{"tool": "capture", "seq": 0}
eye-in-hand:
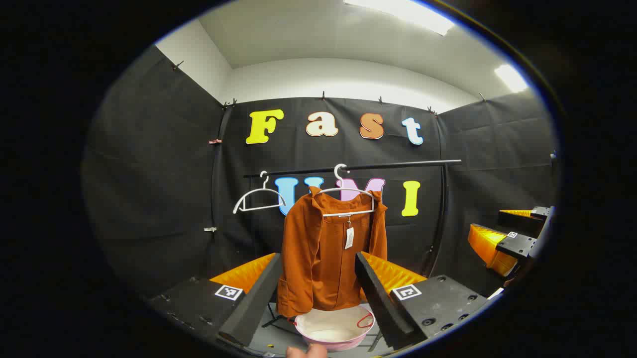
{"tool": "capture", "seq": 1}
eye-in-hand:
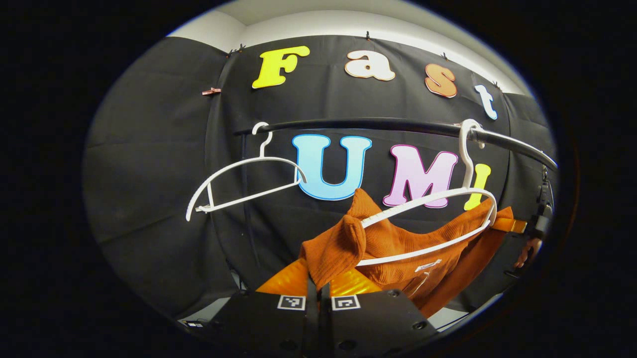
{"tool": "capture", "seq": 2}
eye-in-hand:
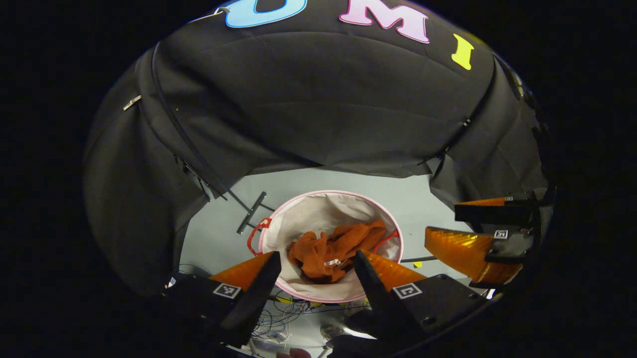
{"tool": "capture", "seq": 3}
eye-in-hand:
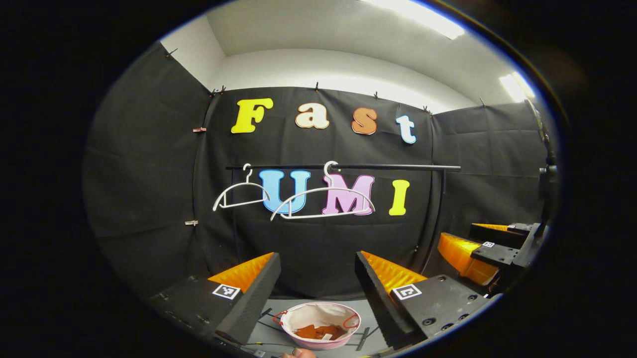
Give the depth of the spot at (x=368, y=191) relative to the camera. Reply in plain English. The spot at (x=368, y=191) appears at a camera distance of 104.8 centimetres.
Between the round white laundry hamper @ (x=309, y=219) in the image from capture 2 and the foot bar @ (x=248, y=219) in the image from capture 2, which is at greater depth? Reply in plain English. Between the round white laundry hamper @ (x=309, y=219) in the image from capture 2 and the foot bar @ (x=248, y=219) in the image from capture 2, the object deeper in the scene is the foot bar.
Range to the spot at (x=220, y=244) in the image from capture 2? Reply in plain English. The spot at (x=220, y=244) in the image from capture 2 lies at roughly 77.5 centimetres from the camera.
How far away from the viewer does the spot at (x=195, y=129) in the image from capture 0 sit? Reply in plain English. In camera coordinates, the spot at (x=195, y=129) in the image from capture 0 has a depth of 87.0 centimetres.
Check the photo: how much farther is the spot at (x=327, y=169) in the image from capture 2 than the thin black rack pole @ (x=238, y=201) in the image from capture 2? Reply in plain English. From the viewpoint, the spot at (x=327, y=169) in the image from capture 2 is farther than the thin black rack pole @ (x=238, y=201) in the image from capture 2 by approximately 21.9 centimetres.
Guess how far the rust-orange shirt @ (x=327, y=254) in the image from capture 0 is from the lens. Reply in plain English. Seen from the camera, the rust-orange shirt @ (x=327, y=254) in the image from capture 0 lies at a depth of 60.6 centimetres.
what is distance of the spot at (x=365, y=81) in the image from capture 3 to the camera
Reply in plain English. The distance from the camera to the spot at (x=365, y=81) in the image from capture 3 comes out to 112.9 centimetres.
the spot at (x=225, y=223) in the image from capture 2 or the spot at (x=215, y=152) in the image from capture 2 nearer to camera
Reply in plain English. Comparing how far the spot at (x=225, y=223) in the image from capture 2 and the spot at (x=215, y=152) in the image from capture 2 are from the camera, the nearer is the spot at (x=215, y=152) in the image from capture 2.
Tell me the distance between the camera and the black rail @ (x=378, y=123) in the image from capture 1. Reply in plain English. The depth of the black rail @ (x=378, y=123) in the image from capture 1 is 18.8 centimetres.
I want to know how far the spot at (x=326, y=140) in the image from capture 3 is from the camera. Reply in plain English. The distance from the camera to the spot at (x=326, y=140) in the image from capture 3 comes out to 108.4 centimetres.
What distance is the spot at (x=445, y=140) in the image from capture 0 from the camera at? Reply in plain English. The camera depth at the spot at (x=445, y=140) in the image from capture 0 is 97.5 centimetres.
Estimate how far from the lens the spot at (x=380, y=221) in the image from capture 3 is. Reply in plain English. The range from the camera to the spot at (x=380, y=221) in the image from capture 3 is 106.2 centimetres.
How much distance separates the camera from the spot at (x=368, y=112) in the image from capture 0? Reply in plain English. The distance from the camera to the spot at (x=368, y=112) in the image from capture 0 is 110.5 centimetres.
